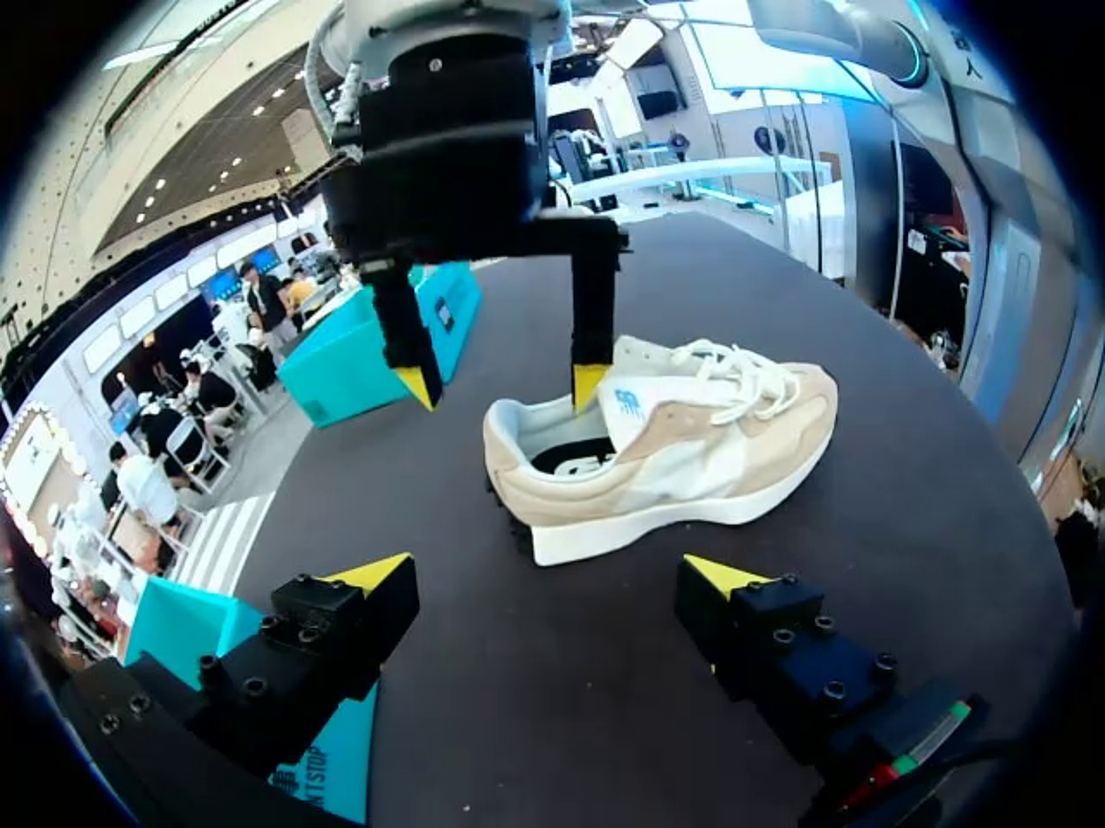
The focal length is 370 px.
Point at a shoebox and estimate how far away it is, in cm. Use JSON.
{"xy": [339, 378], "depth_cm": 51.7}
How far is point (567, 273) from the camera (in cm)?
74.9
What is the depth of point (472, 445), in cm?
40.6
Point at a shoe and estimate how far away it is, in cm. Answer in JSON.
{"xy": [703, 430], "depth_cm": 19.8}
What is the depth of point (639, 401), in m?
0.223
